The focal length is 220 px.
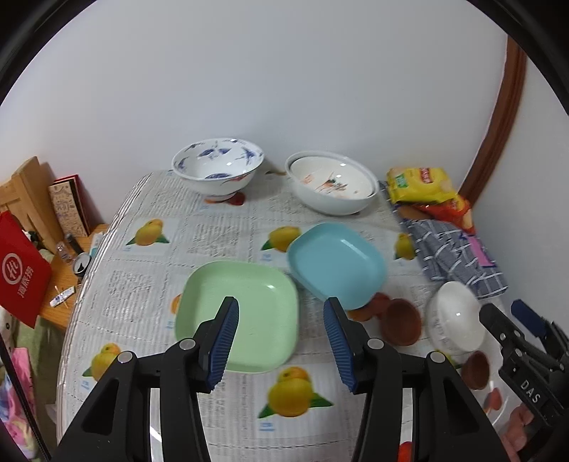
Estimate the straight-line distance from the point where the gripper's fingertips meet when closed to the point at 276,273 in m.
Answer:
0.154

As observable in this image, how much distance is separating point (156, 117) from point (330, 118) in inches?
15.93

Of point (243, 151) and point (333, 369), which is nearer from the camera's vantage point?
point (333, 369)

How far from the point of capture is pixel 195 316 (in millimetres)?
251

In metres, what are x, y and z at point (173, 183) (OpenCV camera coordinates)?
(-0.247, -0.148, 0.445)

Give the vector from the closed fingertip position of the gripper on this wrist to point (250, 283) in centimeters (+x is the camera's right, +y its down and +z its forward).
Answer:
(-4.0, 1.4, 16.0)

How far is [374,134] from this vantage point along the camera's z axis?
45.1cm

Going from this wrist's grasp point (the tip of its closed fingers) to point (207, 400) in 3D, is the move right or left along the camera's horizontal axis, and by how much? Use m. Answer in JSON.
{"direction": "left", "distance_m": 0.084}

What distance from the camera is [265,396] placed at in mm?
208

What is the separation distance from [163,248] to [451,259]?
495 mm

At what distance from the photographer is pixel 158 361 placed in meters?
0.065

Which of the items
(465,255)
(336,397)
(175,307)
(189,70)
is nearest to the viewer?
(336,397)

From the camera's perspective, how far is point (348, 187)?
0.473 m

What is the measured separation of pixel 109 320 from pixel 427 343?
480 millimetres

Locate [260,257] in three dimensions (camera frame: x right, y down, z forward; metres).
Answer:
(-0.032, 0.015, 0.334)

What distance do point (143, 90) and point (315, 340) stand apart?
600 mm

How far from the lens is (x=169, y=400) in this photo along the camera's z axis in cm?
4.6

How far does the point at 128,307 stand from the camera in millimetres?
250

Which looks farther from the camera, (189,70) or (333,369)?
(189,70)

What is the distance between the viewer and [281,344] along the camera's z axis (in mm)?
243

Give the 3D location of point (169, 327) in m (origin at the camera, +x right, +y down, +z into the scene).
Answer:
(-0.145, 0.105, 0.246)

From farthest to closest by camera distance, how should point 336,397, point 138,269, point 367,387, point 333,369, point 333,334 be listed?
point 138,269 → point 333,369 → point 336,397 → point 333,334 → point 367,387

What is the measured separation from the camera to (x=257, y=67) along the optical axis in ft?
1.094

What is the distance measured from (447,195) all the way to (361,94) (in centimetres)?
30.7

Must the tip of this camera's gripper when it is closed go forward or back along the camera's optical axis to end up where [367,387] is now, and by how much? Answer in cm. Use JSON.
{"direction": "back", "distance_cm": 6.9}

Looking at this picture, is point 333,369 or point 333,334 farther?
point 333,369

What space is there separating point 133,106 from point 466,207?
86.9 centimetres
